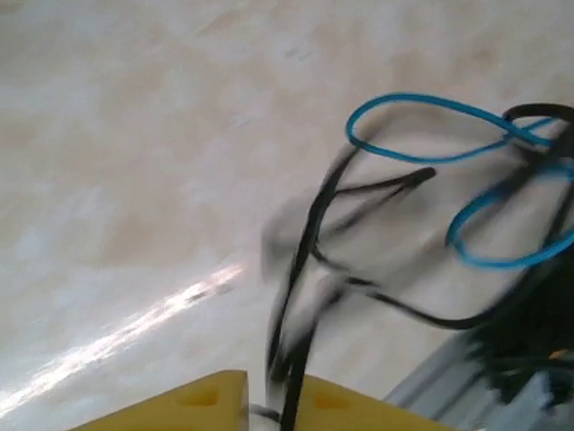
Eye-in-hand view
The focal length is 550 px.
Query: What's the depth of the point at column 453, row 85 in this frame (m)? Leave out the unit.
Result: 0.368
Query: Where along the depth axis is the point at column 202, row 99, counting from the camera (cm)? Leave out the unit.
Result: 25.0
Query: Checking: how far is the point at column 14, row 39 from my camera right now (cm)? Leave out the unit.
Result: 19.8
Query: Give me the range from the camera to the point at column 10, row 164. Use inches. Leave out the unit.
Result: 7.9
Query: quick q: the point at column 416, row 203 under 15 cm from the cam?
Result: no
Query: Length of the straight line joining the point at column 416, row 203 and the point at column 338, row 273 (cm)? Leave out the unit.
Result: 7.7
